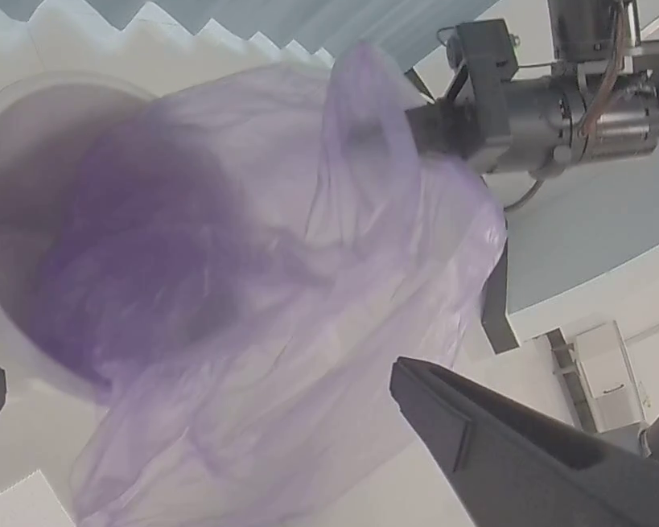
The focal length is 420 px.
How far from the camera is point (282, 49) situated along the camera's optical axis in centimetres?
108.2

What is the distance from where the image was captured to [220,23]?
81.1cm

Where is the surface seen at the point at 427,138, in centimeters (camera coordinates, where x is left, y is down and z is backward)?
(-5.6, -6.5, -22.7)

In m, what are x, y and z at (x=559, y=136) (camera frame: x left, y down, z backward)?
(-0.158, -0.075, -0.269)

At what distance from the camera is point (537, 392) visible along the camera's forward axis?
74.11 inches

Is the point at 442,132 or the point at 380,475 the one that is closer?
the point at 442,132

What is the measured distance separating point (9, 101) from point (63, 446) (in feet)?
1.097

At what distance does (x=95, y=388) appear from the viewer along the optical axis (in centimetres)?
17.7

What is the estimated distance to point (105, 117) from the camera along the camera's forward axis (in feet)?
0.880

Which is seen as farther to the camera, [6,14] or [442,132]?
[6,14]

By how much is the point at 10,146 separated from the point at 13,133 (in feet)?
0.051

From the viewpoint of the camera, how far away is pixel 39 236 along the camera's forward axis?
1.191 ft

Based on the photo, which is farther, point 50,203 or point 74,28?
point 74,28

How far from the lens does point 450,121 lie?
0.757ft

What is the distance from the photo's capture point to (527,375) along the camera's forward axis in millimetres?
1813

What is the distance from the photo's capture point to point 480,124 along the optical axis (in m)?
0.201

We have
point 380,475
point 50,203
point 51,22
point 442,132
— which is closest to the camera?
point 442,132

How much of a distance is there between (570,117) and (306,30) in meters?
0.975

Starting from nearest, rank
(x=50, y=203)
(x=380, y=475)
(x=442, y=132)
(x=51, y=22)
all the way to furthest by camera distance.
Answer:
(x=442, y=132) < (x=50, y=203) < (x=51, y=22) < (x=380, y=475)

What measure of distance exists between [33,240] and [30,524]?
281mm

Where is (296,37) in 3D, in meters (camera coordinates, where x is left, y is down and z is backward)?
(0.064, -0.617, -1.054)

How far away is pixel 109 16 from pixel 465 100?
0.593 meters

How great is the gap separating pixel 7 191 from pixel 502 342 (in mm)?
1547
